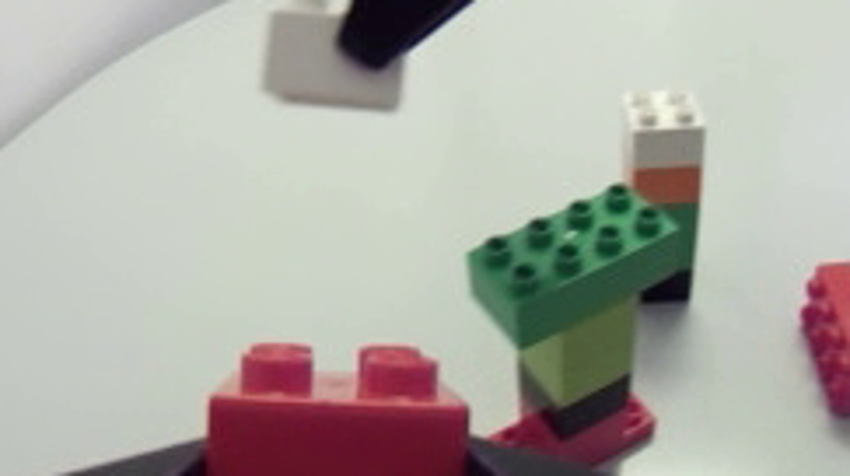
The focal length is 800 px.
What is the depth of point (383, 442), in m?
0.094
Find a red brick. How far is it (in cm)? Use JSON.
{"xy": [341, 432], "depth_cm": 9.4}
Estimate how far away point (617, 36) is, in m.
0.573
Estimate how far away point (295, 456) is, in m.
0.094
